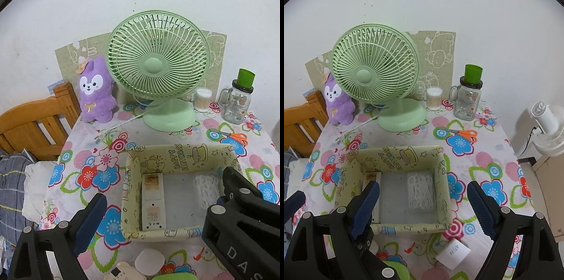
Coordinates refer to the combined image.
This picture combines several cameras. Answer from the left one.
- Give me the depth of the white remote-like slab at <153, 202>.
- 25.4 cm.
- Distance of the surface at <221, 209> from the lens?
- 5.4 cm.
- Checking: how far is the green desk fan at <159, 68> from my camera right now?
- 24.9 cm.
